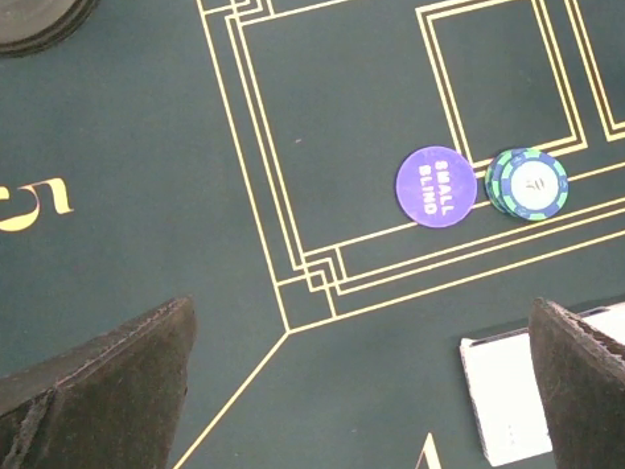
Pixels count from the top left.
Work out how far the navy disc at pixel (438, 182) is from the camera's viewpoint.
323 millimeters
how far away is the deck at pixel (509, 400) from the camera in this shot
302 millimeters
Find the distance between the navy disc at pixel (438, 182) and the spot at (494, 435).
144 millimeters
What distance is there between the spot at (32, 196) and the deck at pixel (509, 400)?
288 millimeters
What depth would a depth sensor at the camera report for the spot at (570, 79)?
324 millimeters
Give me the direct distance from the spot at (330, 320) to the spot at (37, 75).
216 millimeters
